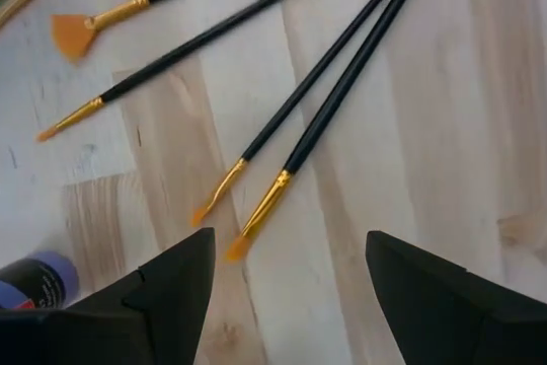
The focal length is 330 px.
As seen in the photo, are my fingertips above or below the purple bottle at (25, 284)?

Above

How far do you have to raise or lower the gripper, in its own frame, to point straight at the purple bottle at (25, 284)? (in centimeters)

down: 3.2

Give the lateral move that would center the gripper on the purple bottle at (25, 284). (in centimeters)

left: 11.2

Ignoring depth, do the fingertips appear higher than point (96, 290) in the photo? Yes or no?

Yes

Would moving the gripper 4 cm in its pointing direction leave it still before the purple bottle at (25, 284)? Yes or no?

No

